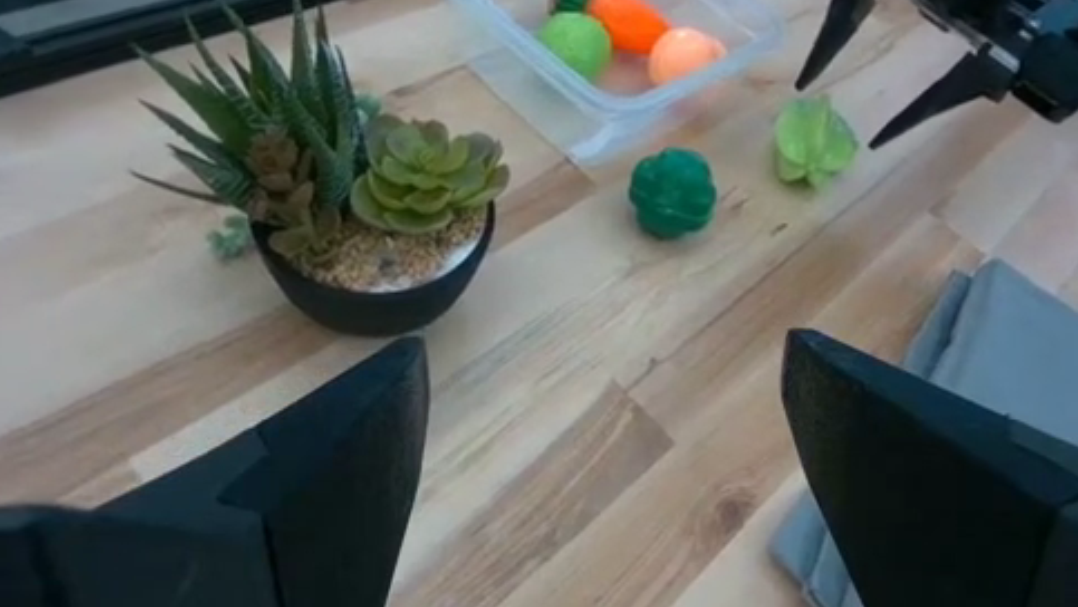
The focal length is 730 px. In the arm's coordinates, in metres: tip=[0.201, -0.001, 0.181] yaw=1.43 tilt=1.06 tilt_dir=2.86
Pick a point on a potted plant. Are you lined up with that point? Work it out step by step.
Potted plant: at (340, 186)
Spot straight below the gripper: below the picture
Gap right in the picture ≈ -0.058 m
Gap up in the picture ≈ 0.139 m
Picture right, in the arm's axes = (cos(yaw), sin(yaw)) = (cos(1.43), sin(1.43)) = (0.140, 0.990)
Picture up, in the arm's axes = (-sin(yaw), cos(yaw)) = (-0.990, 0.140)
Move = gap right * picture right + gap up * picture up = -0.058 * (0.140, 0.990) + 0.139 * (-0.990, 0.140) = (-0.146, -0.038) m
Goal = tip + move = (0.201, -0.001) + (-0.146, -0.038) = (0.055, -0.039) m
Length of the move = sqrt((-0.146)^2 + (-0.038)^2) = 0.151 m
Lined up (within 0.02 m)? 0.151 >= 0.02, so no
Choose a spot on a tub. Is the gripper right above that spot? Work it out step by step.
Tub: at (594, 21)
Spot straight below the gripper: below the picture
Gap right in the picture ≈ 0.066 m
Gap up in the picture ≈ 0.344 m
Picture right, in the arm's axes = (cos(yaw), sin(yaw)) = (cos(1.43), sin(1.43)) = (0.140, 0.990)
Picture up, in the arm's axes = (-sin(yaw), cos(yaw)) = (-0.990, 0.140)
Move = gap right * picture right + gap up * picture up = 0.066 * (0.140, 0.990) + 0.344 * (-0.990, 0.140) = (-0.331, 0.114) m
Goal = tip + move = (0.201, -0.001) + (-0.331, 0.114) = (-0.130, 0.113) m
Length of the move = sqrt((-0.331)^2 + 0.114^2) = 0.350 m
Lined up (within 0.02 m)? 0.350 >= 0.02, so no
